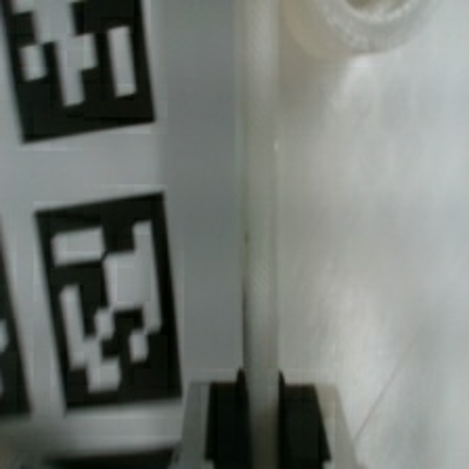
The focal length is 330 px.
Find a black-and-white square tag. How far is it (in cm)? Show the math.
Pixel: (107, 271)
Endpoints: (54, 308), (172, 295)
Size in the image = sqrt((172 - 54)^2 + (308 - 295)^2) = 119 px
Actual size: about 4.5 cm
Depth = focal length * actual size / size in the image = 330 * 4.5 / 119 = 12.5 cm
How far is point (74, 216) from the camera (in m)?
0.120
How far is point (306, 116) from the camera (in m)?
0.114
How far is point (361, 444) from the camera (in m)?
0.128
